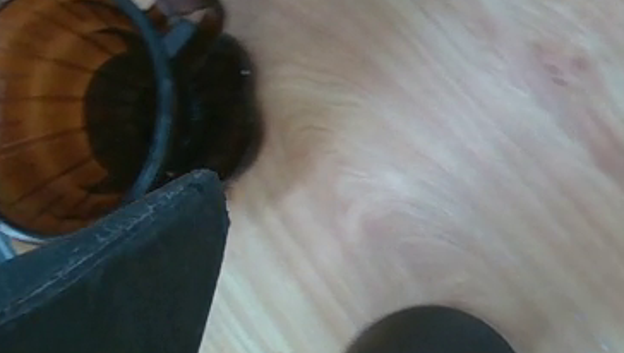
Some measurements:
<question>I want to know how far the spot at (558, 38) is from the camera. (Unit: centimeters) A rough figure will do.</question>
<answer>30</answer>
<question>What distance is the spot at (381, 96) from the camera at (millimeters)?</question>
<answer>332</answer>
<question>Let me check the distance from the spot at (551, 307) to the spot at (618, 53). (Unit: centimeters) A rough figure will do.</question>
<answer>11</answer>
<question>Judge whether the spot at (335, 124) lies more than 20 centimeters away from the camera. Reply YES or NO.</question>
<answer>YES.</answer>
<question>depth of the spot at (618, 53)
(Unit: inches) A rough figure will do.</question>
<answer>11</answer>
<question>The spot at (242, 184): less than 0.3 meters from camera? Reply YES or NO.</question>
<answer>NO.</answer>
